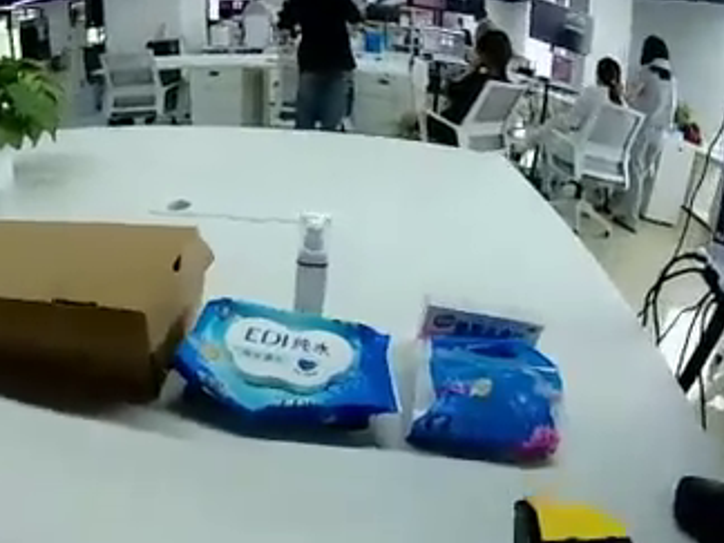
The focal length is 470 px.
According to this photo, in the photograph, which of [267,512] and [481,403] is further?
[481,403]

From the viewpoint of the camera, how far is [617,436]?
396 millimetres

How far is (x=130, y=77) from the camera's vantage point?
304.2 cm

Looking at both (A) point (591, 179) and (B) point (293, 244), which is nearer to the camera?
(B) point (293, 244)

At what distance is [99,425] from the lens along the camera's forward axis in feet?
1.064

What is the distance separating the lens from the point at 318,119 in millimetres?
3021

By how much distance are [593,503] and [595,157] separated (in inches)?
114.68

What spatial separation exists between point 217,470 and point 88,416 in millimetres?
126

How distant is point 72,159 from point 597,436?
112.7 centimetres

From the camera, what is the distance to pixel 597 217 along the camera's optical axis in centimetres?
308.7

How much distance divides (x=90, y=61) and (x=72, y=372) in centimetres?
547.2

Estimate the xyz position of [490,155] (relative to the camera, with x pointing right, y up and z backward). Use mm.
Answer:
(362, 313, -1234)

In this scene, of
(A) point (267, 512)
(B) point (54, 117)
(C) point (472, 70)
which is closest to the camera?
(A) point (267, 512)

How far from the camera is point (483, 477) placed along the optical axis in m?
0.345

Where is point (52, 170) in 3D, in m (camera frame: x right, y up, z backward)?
(-0.661, 0.238, -0.854)

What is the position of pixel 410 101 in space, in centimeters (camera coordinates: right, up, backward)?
(38.4, 118.2, -317.2)

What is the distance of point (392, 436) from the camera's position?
1.213 feet

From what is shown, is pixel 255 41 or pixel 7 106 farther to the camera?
pixel 255 41

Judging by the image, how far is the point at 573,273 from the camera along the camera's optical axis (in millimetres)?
683

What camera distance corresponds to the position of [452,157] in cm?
115.1

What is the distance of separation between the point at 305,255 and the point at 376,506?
226 millimetres

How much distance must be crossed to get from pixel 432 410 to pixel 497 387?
55 mm

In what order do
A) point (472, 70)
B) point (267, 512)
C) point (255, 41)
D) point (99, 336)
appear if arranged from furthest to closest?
point (255, 41) > point (472, 70) > point (99, 336) > point (267, 512)
